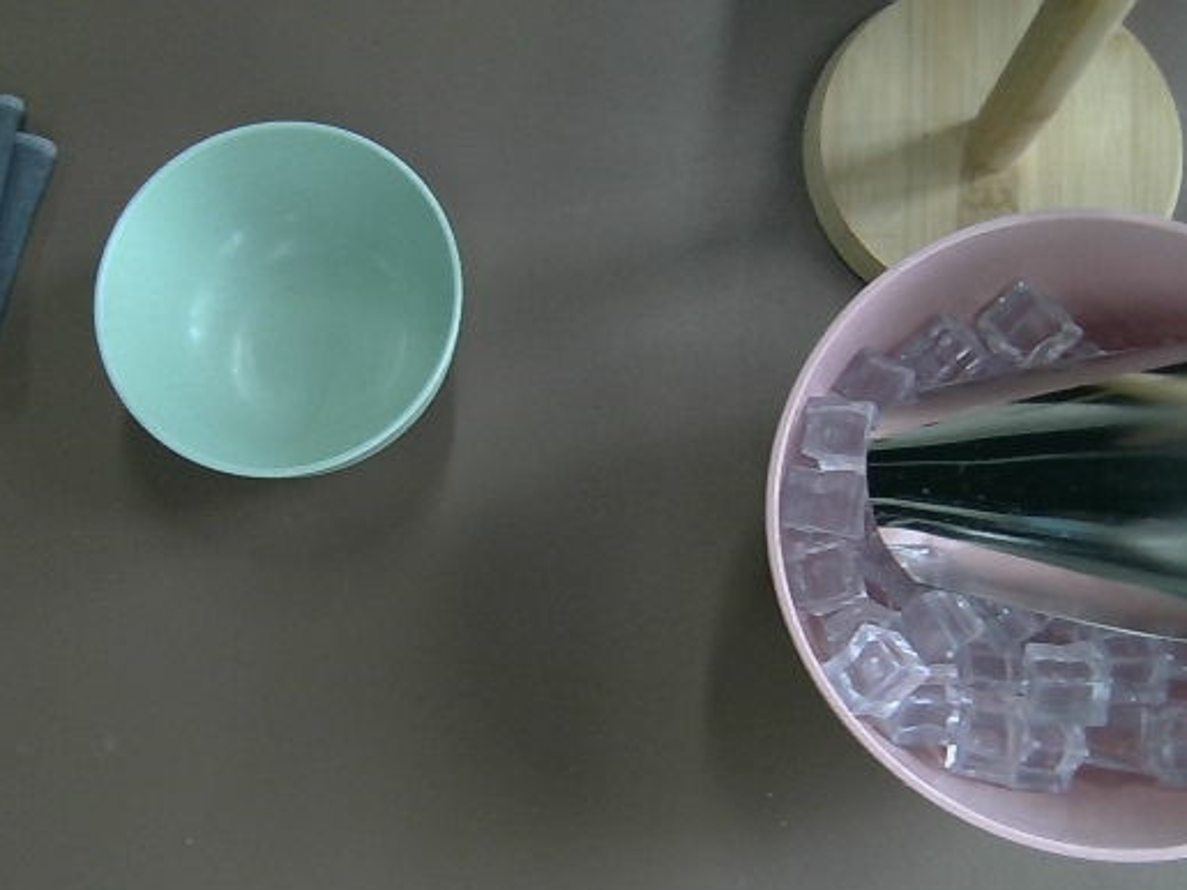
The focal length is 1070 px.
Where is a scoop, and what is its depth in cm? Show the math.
Location: (1114, 489)
Edge pixels: (1086, 360), (1086, 621)
Size in pixels = 621 − 360 = 261 px
Actual size ≈ 8.2 cm
Distance = focal length × actual size ÷ size in pixels = 1070 × 8.2 ÷ 261 = 33.6 cm
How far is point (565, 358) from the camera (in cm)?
43.6
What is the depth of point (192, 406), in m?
0.41
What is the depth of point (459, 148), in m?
0.45
